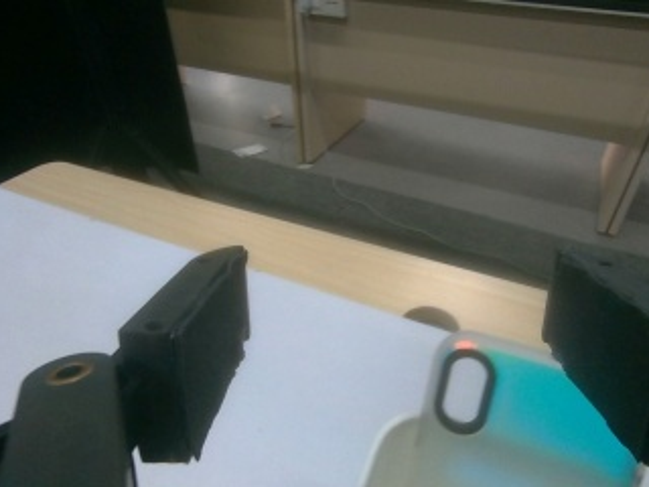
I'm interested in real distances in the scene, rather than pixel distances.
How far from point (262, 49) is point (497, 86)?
880 mm

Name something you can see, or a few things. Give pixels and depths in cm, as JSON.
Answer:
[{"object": "case", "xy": [536, 416], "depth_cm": 15.0}]

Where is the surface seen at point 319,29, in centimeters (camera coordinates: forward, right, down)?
(155.2, -1.6, -75.3)

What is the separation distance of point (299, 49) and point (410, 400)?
1.568m

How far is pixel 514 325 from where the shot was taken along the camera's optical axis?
0.349m

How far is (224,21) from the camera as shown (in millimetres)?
1691

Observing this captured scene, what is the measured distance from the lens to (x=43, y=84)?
129.4 cm

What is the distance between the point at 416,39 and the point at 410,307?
4.286ft

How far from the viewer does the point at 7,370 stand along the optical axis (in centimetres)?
32.2

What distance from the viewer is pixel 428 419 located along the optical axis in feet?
0.541

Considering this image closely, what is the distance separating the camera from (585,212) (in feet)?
5.303

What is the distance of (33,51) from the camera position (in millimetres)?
1244

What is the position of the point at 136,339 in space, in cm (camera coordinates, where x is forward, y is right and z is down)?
(6.6, -2.7, 1.4)

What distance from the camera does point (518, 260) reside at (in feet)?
4.617

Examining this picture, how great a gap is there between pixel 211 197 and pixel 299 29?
697 millimetres

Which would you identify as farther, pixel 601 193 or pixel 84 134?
pixel 601 193

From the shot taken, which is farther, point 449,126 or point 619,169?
point 449,126

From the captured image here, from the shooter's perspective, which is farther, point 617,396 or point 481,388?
point 481,388
